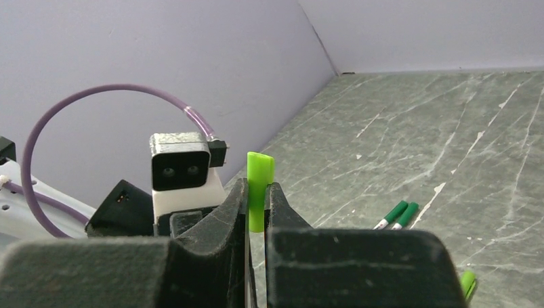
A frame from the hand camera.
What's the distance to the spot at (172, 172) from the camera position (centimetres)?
22.0
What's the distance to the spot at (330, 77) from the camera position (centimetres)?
95.2
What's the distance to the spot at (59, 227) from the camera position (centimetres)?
30.2
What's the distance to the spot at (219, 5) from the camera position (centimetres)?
73.8
